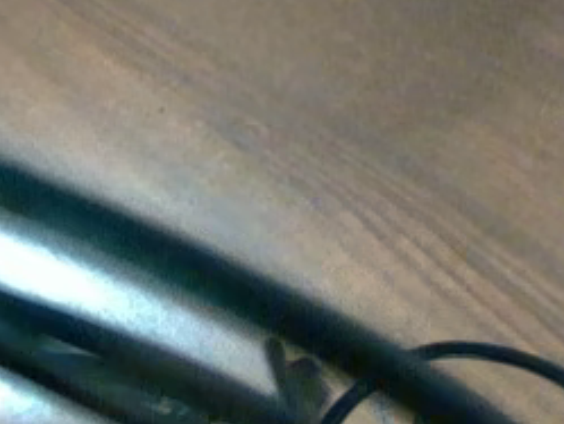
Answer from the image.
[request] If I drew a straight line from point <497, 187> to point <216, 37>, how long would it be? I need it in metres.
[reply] Approximately 0.221 m.
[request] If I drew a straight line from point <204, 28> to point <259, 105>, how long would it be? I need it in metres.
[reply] Approximately 0.080 m.
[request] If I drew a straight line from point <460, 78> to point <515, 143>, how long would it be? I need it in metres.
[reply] Approximately 0.051 m.
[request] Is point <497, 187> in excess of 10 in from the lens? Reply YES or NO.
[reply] YES
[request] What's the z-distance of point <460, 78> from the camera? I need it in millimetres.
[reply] It's 402 mm away.
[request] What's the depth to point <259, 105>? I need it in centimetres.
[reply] About 46.1 cm from the camera.
